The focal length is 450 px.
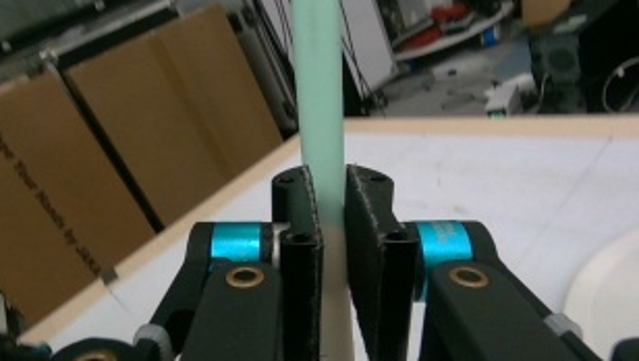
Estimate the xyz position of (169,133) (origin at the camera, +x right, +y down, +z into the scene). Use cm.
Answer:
(-66.1, -20.5, 193.4)

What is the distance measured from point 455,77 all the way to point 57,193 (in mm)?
2042

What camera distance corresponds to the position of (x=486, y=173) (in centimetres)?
44.4

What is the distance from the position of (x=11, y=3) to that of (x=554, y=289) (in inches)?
110.65

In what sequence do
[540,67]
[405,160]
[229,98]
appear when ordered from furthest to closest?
[229,98]
[540,67]
[405,160]

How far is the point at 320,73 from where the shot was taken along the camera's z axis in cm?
11.4

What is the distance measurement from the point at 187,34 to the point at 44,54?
2.024ft

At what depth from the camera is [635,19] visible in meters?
1.552

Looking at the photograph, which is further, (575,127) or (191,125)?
(191,125)

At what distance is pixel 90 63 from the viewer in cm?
174.1

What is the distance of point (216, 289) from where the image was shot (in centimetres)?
6.1

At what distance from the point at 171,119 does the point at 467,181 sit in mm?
1705

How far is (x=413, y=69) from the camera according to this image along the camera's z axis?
9.513 feet

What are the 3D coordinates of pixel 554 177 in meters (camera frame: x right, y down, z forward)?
(0.198, -0.002, 0.398)

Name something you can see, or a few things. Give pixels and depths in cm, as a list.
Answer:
- handle (320, 96): 11.0 cm

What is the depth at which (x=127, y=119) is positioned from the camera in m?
1.830

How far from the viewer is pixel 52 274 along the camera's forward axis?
173.2 centimetres

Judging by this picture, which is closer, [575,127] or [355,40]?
[575,127]
